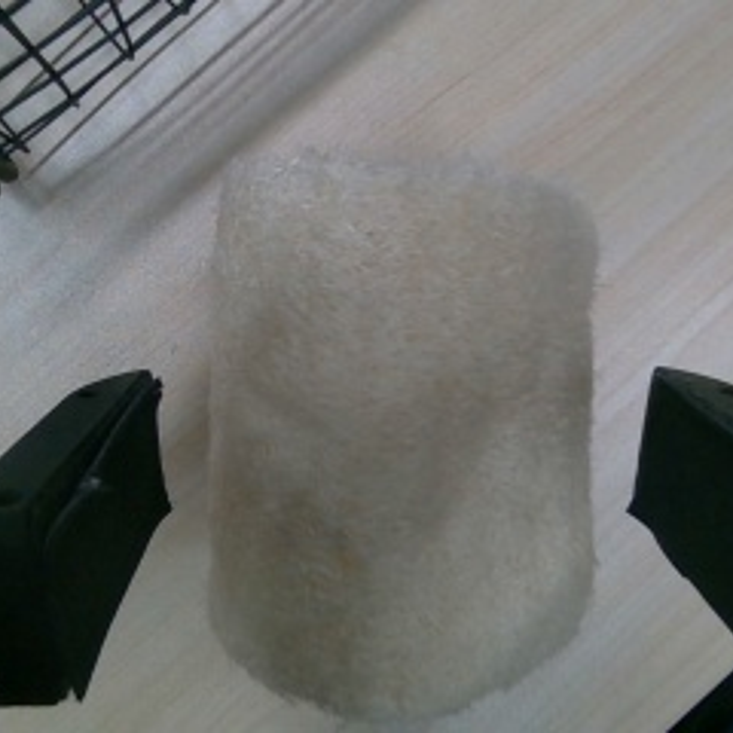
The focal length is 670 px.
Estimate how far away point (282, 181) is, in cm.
9.0
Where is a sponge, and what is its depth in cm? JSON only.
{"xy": [401, 364], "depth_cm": 8.7}
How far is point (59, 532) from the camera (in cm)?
6.8
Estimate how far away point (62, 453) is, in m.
0.074
